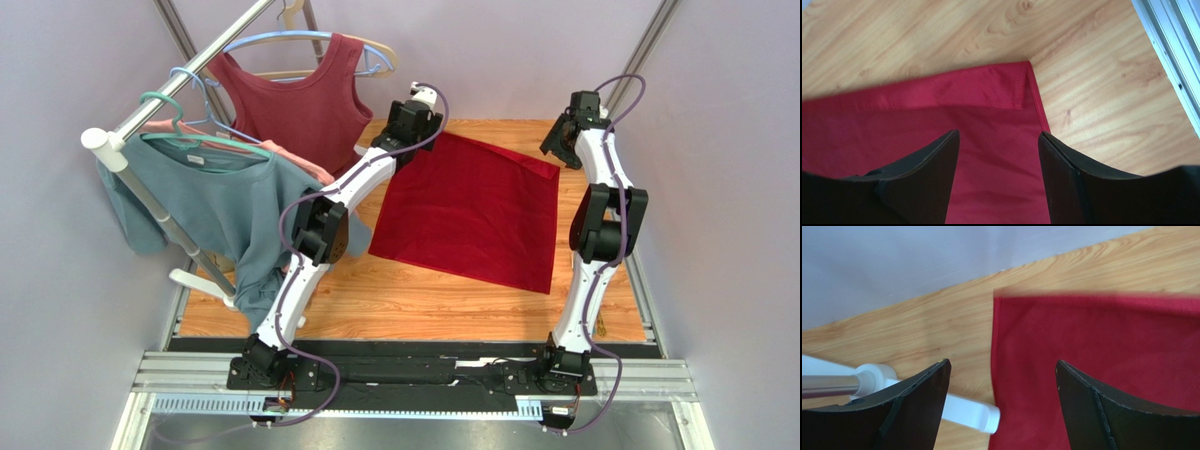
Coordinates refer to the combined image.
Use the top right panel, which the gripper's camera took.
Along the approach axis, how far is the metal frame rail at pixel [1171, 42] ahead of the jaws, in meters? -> 0.095
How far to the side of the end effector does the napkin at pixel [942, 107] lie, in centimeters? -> 7.0 to the left
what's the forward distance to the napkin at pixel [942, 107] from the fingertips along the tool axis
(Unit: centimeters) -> 8.0
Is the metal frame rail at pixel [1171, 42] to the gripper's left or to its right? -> right
